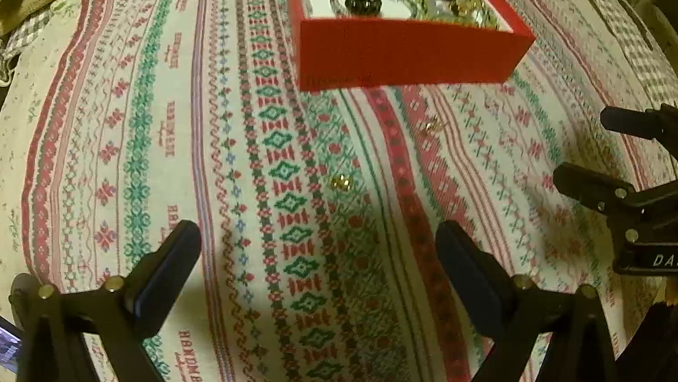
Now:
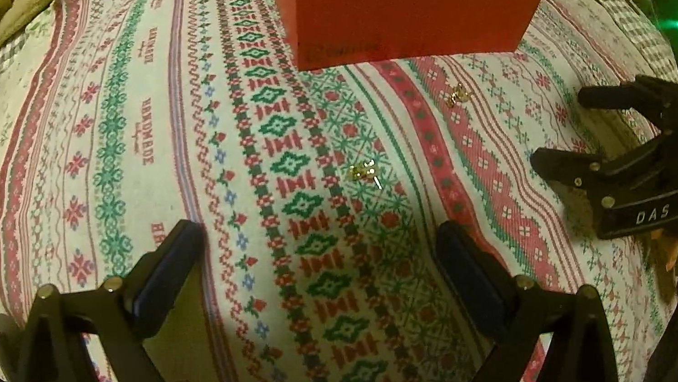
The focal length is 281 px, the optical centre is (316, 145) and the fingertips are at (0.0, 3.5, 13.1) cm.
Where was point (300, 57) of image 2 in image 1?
[302, 80]
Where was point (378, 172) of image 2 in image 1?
[352, 184]
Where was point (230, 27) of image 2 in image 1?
[246, 42]
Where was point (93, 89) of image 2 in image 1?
[123, 85]
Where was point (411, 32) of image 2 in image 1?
[403, 65]
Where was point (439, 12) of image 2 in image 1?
[429, 51]
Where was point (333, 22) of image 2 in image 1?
[332, 57]
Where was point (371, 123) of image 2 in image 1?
[352, 143]
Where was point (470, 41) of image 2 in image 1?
[459, 73]
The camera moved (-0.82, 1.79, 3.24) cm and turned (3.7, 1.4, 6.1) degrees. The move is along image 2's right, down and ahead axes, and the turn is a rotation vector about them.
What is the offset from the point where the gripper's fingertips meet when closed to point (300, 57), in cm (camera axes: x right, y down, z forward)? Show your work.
Same point in image 1: (302, 80)
Lens distortion: small
Without the rotation = (302, 80) rotated by (-3.7, -1.4, -6.1) degrees = (290, 101)
Disparity in y = 101 - 57 = 44 px
Pixels from centre = 101 - 145 = -44 px
Depth = (focal length · move down - pixels from centre · move ahead) / disparity = (281 · 1.79 - (-44) · 3.24) / 44 = (502.99 - (-142.56)) / 44 = 645.55 / 44 = 14.7 cm
Right of the camera = (x - centre x) · depth / focal length = (300 - 316) · 14.7 / 281 = -0.8 cm
Down from the camera = (y - centre y) · depth / focal length = (57 - 145) · 14.7 / 281 = -4.6 cm
Offset = (right, down, depth) - fingertips = (-0.8, -4.6, 14.7) - (0.0, 3.5, 13.1) = (-0.8, -8.1, 1.6) cm
Between the fingers? no
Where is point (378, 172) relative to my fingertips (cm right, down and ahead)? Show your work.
Same point in image 1: (352, 184)
Lens distortion: small
Without the rotation = (352, 184) rotated by (-3.7, -1.4, -6.1) degrees = (350, 199)
Disparity in x = 350 - 378 = -28 px
Pixels from centre = 350 - 316 = 34 px
Depth = (focal length · move right - pixels from centre · move ahead) / disparity = (281 · (-0.82) - 34 · 3.24) / (-28) = (-230.42 - 110.16) / (-28) = -340.58 / (-28) = 12.2 cm
Right of the camera = (x - centre x) · depth / focal length = (378 - 316) · 12.2 / 281 = 2.7 cm
Down from the camera = (y - centre y) · depth / focal length = (172 - 145) · 12.2 / 281 = 1.2 cm
Offset = (right, down, depth) - fingertips = (2.7, 1.2, 12.2) - (0.0, 3.5, 13.1) = (2.7, -2.3, -0.9) cm
Between the fingers? no
